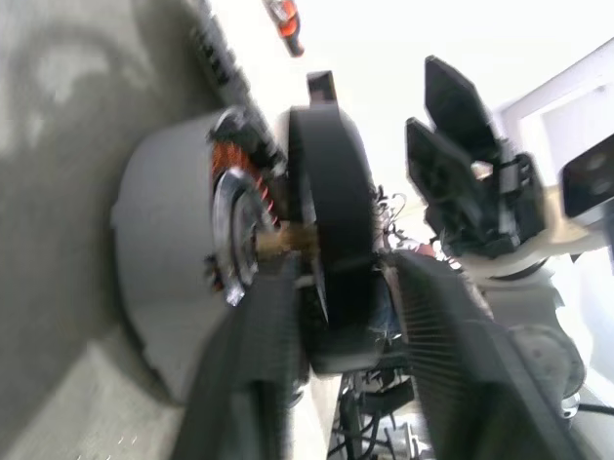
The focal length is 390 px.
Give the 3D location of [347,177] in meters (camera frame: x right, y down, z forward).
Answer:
(0.011, -0.014, 0.101)

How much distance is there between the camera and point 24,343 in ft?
0.21

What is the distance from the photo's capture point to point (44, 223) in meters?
0.07

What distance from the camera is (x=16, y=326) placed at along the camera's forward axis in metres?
0.06

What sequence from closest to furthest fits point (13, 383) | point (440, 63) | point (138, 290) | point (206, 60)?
point (13, 383)
point (138, 290)
point (206, 60)
point (440, 63)

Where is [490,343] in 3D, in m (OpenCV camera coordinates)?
(0.030, 0.019, 0.061)

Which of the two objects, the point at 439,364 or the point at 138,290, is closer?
the point at 439,364

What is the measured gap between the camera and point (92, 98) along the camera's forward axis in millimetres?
89

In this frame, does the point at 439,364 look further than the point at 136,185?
No

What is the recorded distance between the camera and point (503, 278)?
221 mm

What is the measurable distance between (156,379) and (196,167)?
5.5 cm

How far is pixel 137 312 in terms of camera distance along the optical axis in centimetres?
8.7

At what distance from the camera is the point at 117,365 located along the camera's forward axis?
8.4 cm

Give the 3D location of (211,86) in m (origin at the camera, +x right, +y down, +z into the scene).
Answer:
(-0.040, -0.061, 0.160)

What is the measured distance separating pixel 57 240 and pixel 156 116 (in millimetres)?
60

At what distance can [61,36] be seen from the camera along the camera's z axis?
8.3cm

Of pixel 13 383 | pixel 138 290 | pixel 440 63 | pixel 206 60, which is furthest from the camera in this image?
pixel 440 63

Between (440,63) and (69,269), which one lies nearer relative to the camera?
(69,269)

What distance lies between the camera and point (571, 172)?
18.9 cm

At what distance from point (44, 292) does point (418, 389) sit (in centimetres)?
7.3

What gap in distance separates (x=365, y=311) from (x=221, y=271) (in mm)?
42

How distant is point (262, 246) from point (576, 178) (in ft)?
0.54

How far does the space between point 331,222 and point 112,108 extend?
0.206ft
